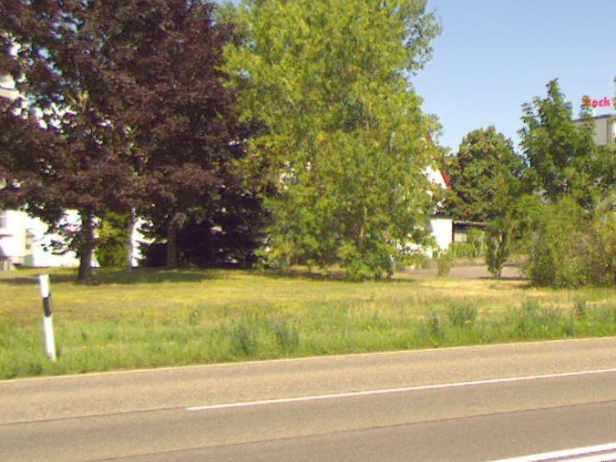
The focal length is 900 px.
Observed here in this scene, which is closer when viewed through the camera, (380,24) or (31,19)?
(31,19)

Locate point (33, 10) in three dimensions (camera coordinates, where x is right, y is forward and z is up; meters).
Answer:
(-6.55, 22.24, 5.11)

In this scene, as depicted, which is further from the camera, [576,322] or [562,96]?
[562,96]

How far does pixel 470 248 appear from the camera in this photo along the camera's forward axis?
6818 centimetres

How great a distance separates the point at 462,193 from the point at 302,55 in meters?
50.6

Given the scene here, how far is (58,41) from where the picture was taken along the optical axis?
2187 centimetres

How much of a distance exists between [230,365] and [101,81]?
13.6 m

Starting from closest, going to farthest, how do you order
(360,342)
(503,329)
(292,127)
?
(360,342) < (503,329) < (292,127)

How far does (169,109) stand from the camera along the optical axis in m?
23.3

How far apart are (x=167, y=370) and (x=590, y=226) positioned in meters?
16.6

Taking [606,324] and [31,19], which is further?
[31,19]

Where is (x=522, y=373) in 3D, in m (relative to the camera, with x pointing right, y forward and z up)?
(2.26, 9.24, -1.42)

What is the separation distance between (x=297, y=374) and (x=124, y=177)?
15.3 metres

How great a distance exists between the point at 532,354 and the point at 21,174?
1443 centimetres

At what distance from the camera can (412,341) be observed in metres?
12.5

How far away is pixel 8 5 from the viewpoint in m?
23.8

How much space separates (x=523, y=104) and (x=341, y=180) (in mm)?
11931

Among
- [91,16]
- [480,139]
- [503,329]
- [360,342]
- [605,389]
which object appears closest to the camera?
[605,389]

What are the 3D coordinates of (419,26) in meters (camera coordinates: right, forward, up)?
(6.07, 47.90, 10.61)

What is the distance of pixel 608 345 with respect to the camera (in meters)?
11.4

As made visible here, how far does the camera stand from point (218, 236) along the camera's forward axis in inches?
1463

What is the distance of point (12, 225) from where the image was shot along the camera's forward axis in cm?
3752

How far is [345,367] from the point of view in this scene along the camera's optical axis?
1001 centimetres
